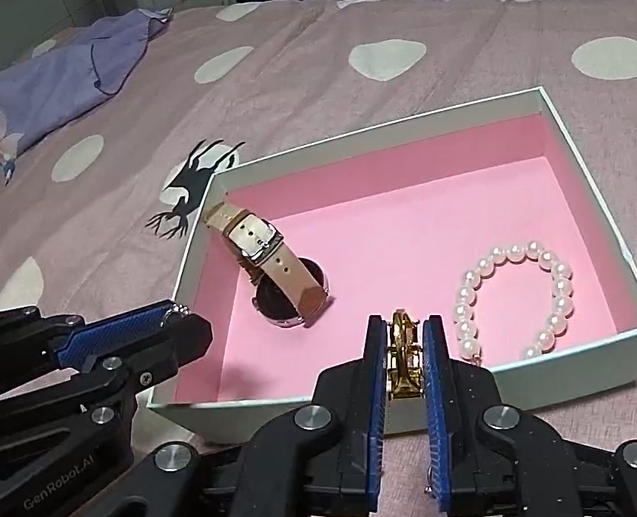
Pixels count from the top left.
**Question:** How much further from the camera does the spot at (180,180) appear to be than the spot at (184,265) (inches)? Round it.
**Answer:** 5 in

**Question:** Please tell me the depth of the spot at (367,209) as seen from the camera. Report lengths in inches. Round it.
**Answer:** 11 in

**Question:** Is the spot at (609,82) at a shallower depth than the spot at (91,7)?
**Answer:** yes

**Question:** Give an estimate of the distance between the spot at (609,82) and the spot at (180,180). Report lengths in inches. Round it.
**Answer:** 13 in

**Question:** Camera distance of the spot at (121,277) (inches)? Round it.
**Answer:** 12 in

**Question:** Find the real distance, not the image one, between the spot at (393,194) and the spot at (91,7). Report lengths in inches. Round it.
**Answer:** 74 in

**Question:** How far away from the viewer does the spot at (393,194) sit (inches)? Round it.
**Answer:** 10 in

